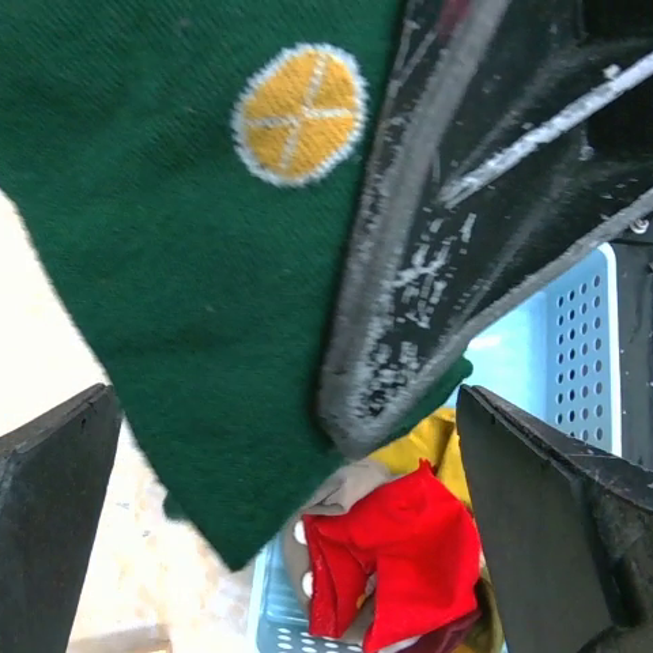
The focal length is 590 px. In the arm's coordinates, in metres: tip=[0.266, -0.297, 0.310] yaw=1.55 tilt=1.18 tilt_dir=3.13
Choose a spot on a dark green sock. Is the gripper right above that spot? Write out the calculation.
Dark green sock: pixel (181, 193)
Going straight down, the gripper lands at: (285, 402)
Gap right in the image: about -0.011 m
Gap up in the image: about 0.011 m
Image right, in the arm's axes = (cos(yaw), sin(yaw)) = (cos(1.55), sin(1.55)) = (0.021, 1.000)
Image up, in the arm's axes = (-sin(yaw), cos(yaw)) = (-1.000, 0.021)
Move = gap right * image right + gap up * image up = -0.011 * (0.021, 1.000) + 0.011 * (-1.000, 0.021) = (-0.011, -0.011) m
Goal = tip + move = (0.266, -0.297) + (-0.011, -0.011) = (0.255, -0.308) m
Length of the move = sqrt((-0.011)^2 + (-0.011)^2) = 0.016 m
Lined up (within 0.02 m)? 0.016 < 0.02, so yes
